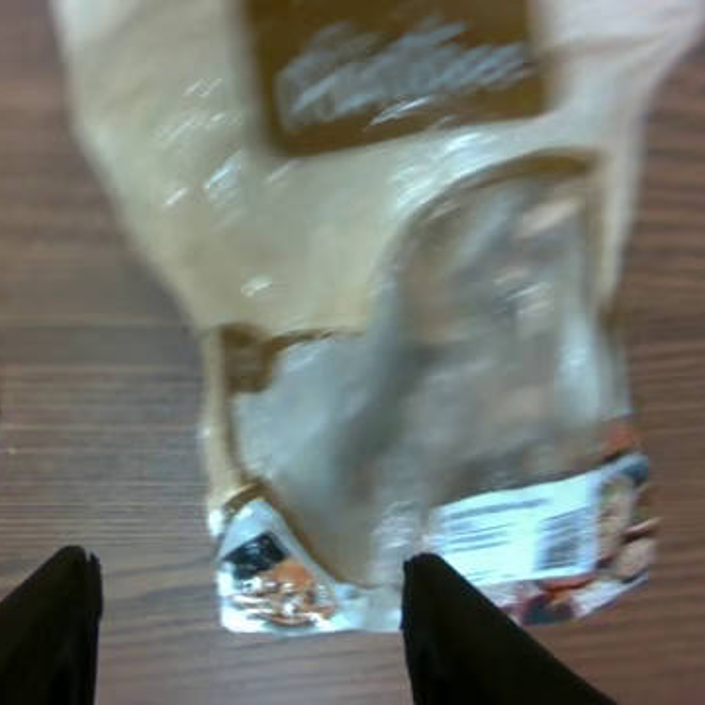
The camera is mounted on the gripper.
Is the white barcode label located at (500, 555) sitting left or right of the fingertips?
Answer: Right.
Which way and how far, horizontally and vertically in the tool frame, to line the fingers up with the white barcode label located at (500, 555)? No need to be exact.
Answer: Right 7cm / down 7cm.
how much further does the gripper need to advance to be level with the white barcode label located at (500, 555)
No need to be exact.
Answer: 8cm.
